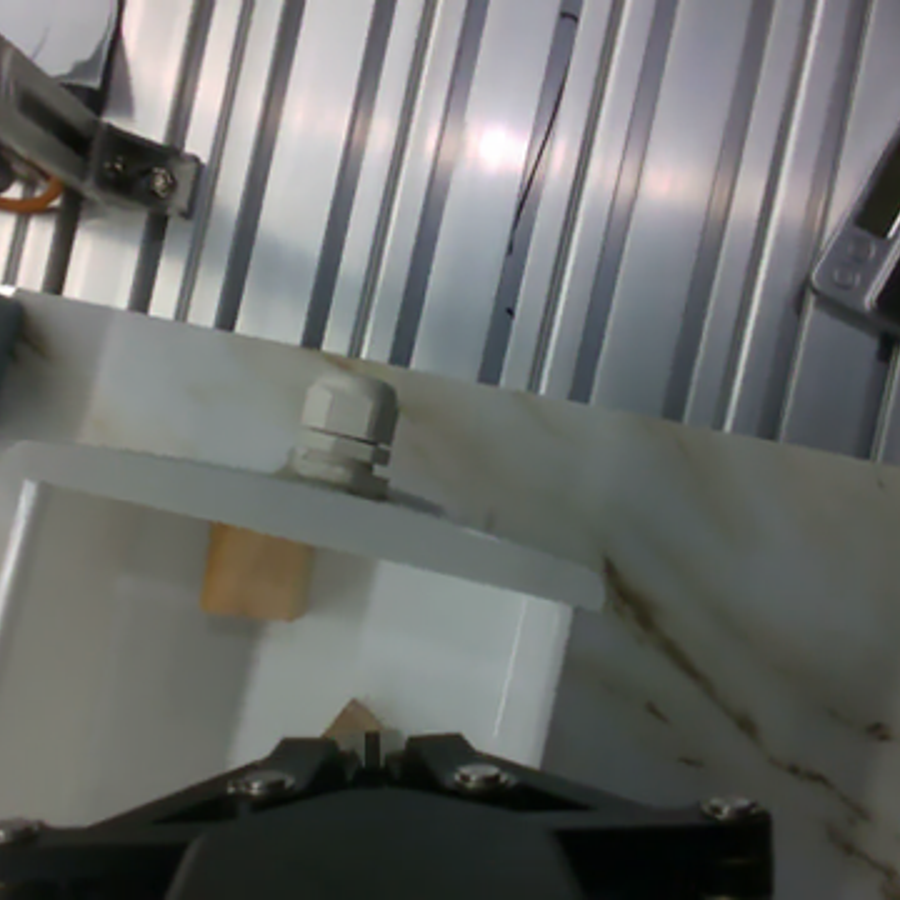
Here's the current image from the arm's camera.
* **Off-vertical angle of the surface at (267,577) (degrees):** 75°
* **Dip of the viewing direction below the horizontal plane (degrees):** 87°
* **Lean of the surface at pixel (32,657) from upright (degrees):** 2°
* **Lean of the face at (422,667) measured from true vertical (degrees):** 84°
